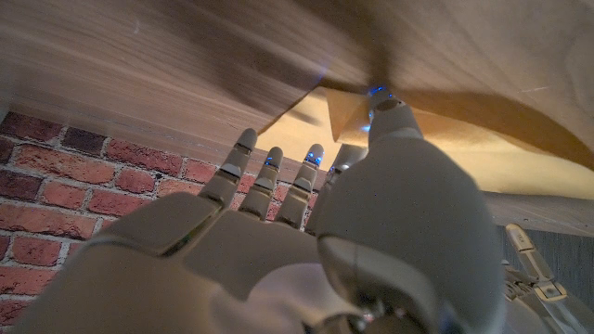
Estimate the distance from the camera to point (209, 176). Give it in inches. Digits only.
26.9
How much distance lies between point (209, 176) and point (338, 47), point to point? Give it in inches. Digits only.
26.2
closer to camera: point (355, 48) or point (528, 195)?
point (355, 48)
